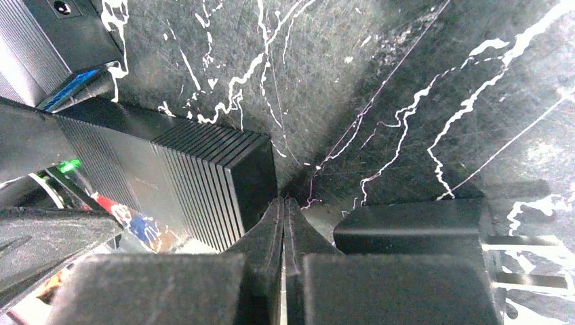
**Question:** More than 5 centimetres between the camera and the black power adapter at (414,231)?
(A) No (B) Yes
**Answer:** (B) Yes

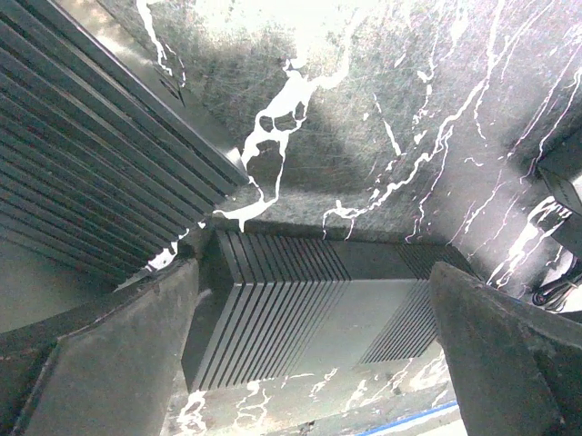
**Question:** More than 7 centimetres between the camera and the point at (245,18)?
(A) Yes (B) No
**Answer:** (A) Yes

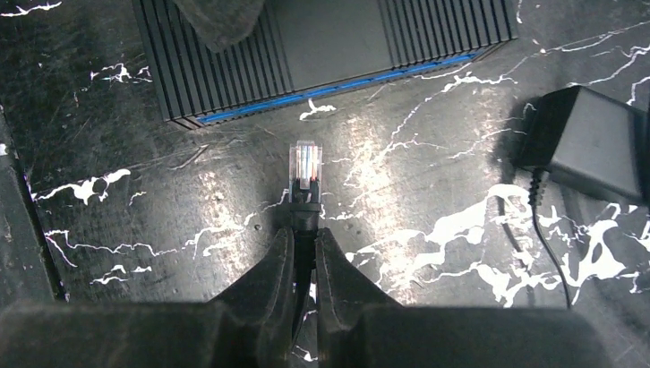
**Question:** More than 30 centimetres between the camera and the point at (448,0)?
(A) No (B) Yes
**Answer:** (A) No

